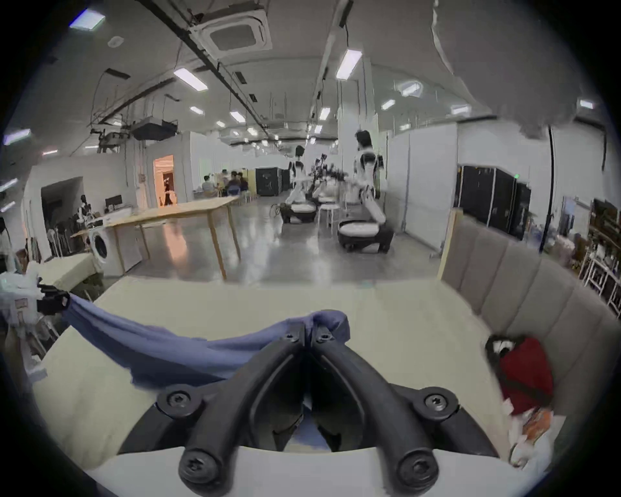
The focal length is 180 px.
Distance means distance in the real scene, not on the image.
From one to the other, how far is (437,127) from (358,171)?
1343 mm

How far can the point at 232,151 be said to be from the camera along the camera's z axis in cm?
625.0

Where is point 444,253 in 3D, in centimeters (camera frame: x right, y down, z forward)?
(69.3, 2.5, 79.1)

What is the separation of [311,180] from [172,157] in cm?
582.3

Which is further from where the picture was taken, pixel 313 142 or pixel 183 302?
pixel 313 142

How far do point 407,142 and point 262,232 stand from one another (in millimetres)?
2976

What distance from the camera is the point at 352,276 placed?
1.771 m

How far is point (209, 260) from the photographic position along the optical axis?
7.263ft

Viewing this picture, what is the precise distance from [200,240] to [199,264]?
3.768 ft

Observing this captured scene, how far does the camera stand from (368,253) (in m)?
2.245

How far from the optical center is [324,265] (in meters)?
2.012

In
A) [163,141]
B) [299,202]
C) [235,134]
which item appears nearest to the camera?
[299,202]

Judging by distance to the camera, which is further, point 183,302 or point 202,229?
point 202,229

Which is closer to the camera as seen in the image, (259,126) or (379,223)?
(379,223)

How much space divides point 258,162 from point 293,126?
7.103 ft

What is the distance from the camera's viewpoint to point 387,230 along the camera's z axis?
2.112 meters

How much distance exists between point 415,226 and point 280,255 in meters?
2.108

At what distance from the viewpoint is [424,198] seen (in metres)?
2.287

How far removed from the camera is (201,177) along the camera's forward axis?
224.81 inches

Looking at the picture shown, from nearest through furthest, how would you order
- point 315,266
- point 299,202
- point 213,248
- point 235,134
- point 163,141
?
1. point 315,266
2. point 213,248
3. point 299,202
4. point 163,141
5. point 235,134

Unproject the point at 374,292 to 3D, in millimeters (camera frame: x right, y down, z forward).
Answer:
(281, 194, 767)

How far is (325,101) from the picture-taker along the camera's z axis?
210.57 inches

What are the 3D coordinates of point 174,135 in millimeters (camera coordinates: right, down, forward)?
(-4963, -4154, 4640)
